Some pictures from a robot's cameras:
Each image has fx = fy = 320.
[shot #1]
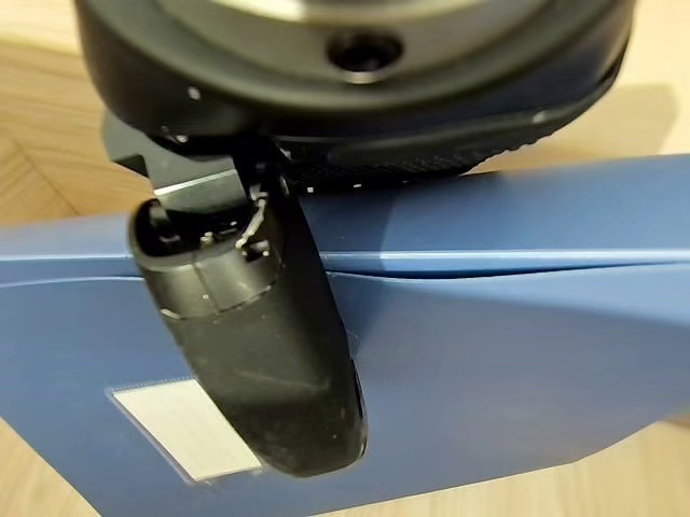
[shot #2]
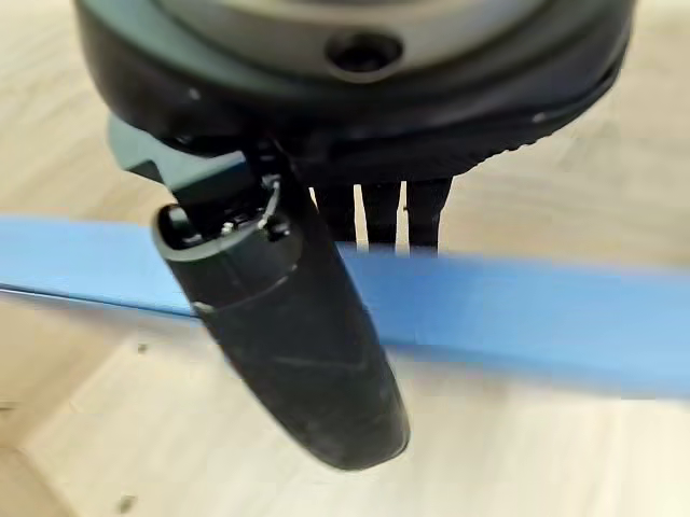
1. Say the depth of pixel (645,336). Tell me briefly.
The distance from the camera to pixel (645,336) is 8.7 cm.
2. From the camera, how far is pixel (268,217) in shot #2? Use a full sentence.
The distance from the camera to pixel (268,217) in shot #2 is 5.4 cm.
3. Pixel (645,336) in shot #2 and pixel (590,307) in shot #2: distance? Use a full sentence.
Measured in 3D, the distance from pixel (645,336) in shot #2 to pixel (590,307) in shot #2 is 1.4 cm.
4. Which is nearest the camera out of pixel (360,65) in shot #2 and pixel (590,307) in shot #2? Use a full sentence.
Between pixel (360,65) in shot #2 and pixel (590,307) in shot #2, the lens is nearest to pixel (360,65) in shot #2.
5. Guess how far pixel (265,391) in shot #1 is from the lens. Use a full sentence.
The z-distance from the camera to pixel (265,391) in shot #1 is 6.6 cm.
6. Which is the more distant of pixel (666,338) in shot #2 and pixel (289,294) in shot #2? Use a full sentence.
Measured from the camera, the farther of pixel (666,338) in shot #2 and pixel (289,294) in shot #2 is pixel (666,338) in shot #2.
